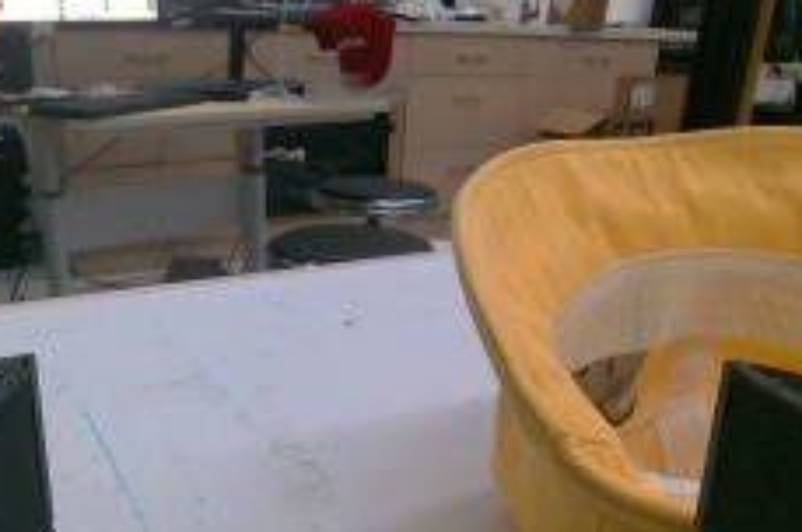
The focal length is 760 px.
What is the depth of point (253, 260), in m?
2.125
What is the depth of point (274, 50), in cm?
199.0
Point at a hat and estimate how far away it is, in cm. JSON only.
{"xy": [351, 26], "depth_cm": 169.6}
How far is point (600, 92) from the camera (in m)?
3.174
